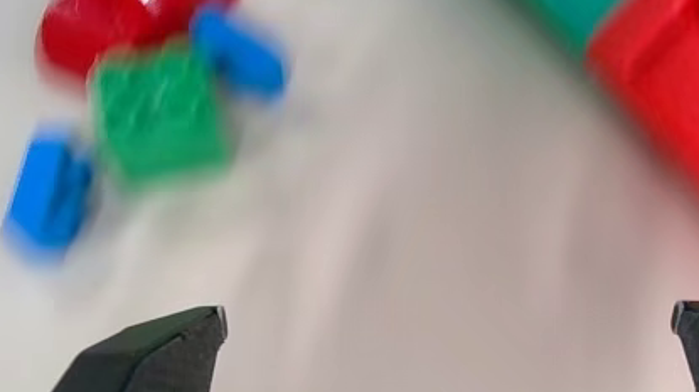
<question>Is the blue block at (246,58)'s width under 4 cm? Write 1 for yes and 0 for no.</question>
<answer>1</answer>
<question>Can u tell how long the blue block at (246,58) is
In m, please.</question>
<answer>roughly 0.033 m</answer>
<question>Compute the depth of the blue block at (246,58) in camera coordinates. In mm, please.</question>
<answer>roughly 194 mm</answer>
